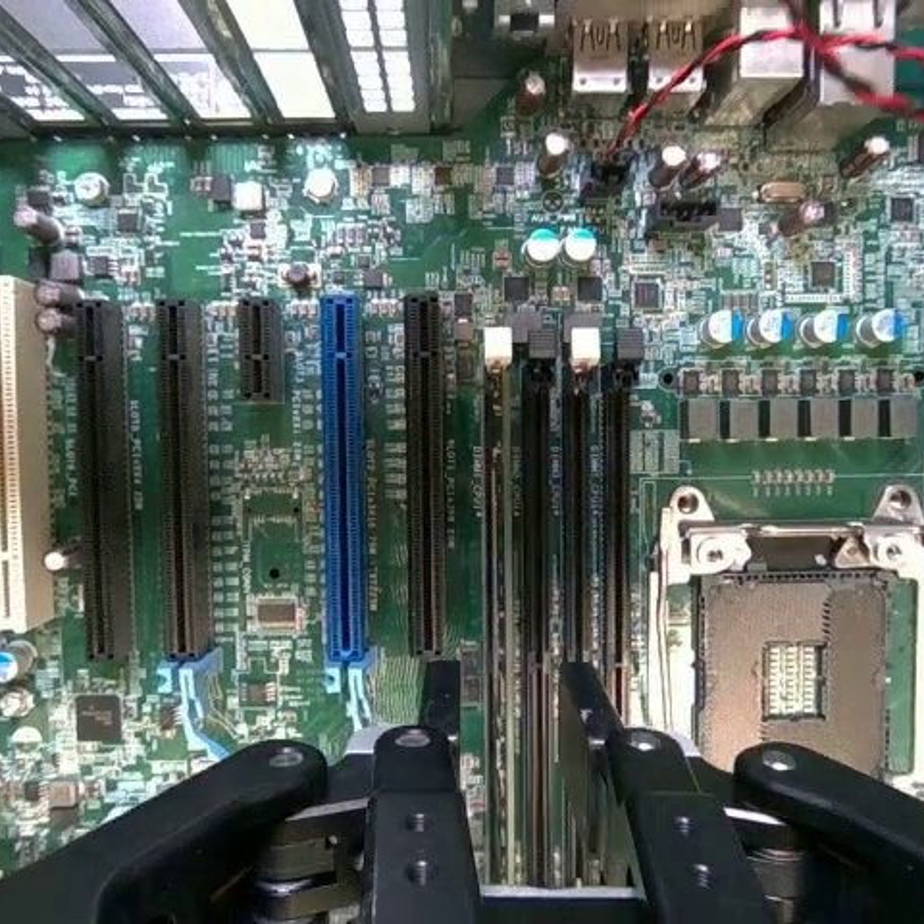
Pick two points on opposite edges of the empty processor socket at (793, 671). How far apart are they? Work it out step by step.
Physical span ≈ 4.9 cm
Edge pixels: (702, 668), (884, 674)
Apparent span = √((884 - 702)² + (674 - 668)²) = 182 px
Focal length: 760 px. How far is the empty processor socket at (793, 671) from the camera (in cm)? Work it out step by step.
Depth = focal length × physical span / apparent span = 760 × 4.9 / 182 = 20.5 cm
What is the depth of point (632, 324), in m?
0.196
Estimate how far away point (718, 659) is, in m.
0.197
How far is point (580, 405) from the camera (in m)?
0.191
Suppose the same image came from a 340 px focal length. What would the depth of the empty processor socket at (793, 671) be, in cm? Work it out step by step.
Depth = focal length × physical span / apparent span = 340 × 4.9 / 182 = 9.2 cm
